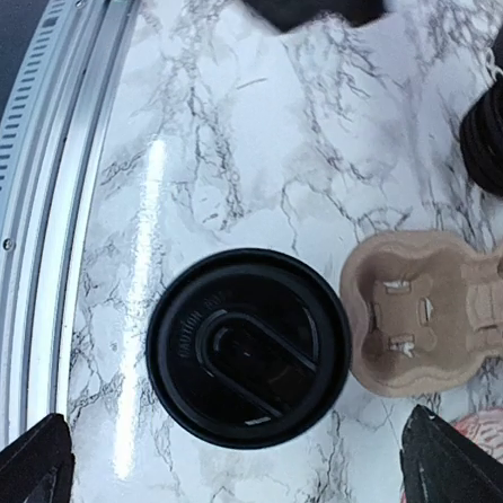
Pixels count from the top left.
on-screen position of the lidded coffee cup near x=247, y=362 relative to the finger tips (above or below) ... above
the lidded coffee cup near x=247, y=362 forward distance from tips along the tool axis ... 2.1 inches
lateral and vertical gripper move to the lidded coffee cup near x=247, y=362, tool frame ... right by 0.2 inches; down by 0.8 inches
